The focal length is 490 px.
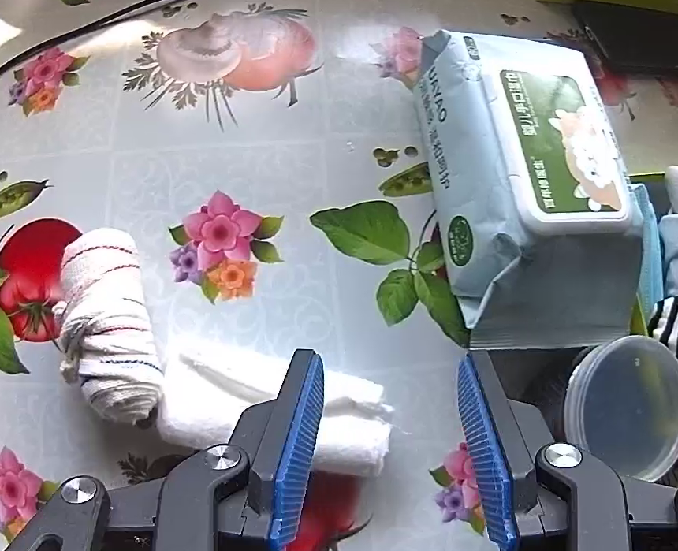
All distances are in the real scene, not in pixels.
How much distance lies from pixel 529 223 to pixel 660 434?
0.12 metres

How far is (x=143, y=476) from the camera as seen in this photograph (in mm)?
210

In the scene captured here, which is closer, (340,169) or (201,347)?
(201,347)

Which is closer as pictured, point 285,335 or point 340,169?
point 285,335

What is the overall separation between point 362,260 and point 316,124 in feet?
0.28

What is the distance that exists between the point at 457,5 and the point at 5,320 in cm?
36.4

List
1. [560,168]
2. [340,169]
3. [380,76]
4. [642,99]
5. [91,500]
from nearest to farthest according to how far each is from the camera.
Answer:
[91,500]
[560,168]
[340,169]
[380,76]
[642,99]

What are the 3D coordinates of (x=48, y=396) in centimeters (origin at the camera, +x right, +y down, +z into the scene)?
(-15.1, 6.4, 21.3)

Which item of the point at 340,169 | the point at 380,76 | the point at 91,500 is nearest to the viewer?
the point at 91,500

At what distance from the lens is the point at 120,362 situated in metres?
0.18

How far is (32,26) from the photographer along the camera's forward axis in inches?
10.51

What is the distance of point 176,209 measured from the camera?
0.809 feet

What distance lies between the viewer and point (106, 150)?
0.823 ft

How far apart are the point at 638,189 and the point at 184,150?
253 mm

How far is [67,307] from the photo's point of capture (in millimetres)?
189

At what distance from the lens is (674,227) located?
23.5 centimetres

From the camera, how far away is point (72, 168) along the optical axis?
0.25m

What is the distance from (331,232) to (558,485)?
0.19 metres

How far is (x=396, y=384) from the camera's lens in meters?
0.23

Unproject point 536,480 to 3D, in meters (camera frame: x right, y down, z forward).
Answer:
(0.035, 0.038, 0.077)

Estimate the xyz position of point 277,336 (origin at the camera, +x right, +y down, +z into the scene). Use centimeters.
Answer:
(-3.0, 3.0, 23.5)

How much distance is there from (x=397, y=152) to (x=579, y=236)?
11.6 cm

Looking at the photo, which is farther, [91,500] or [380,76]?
[380,76]
